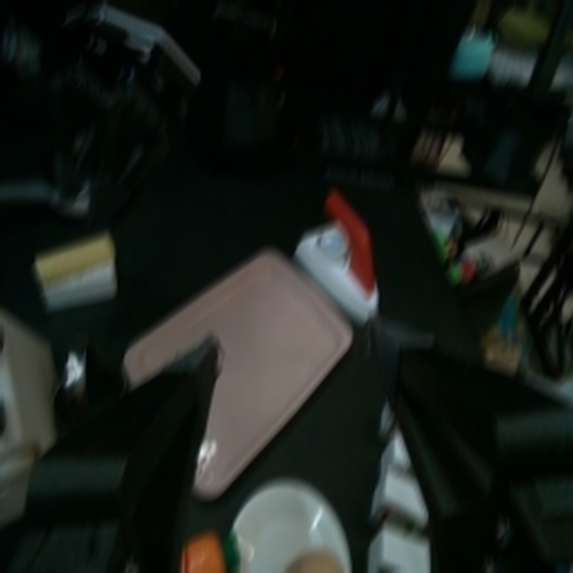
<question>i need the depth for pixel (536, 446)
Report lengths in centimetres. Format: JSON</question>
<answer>{"estimate_cm": 7.1}</answer>
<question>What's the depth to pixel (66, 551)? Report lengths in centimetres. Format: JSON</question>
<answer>{"estimate_cm": 6.7}</answer>
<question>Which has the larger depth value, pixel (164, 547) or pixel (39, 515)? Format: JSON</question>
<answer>{"estimate": "pixel (164, 547)"}</answer>
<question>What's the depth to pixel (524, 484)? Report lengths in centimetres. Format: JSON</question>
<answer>{"estimate_cm": 7.1}</answer>
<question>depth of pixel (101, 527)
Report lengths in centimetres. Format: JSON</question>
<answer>{"estimate_cm": 6.8}</answer>
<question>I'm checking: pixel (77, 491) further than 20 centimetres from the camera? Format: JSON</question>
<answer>{"estimate": false}</answer>
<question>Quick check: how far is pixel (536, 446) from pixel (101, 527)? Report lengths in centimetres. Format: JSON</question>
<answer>{"estimate_cm": 8.8}</answer>
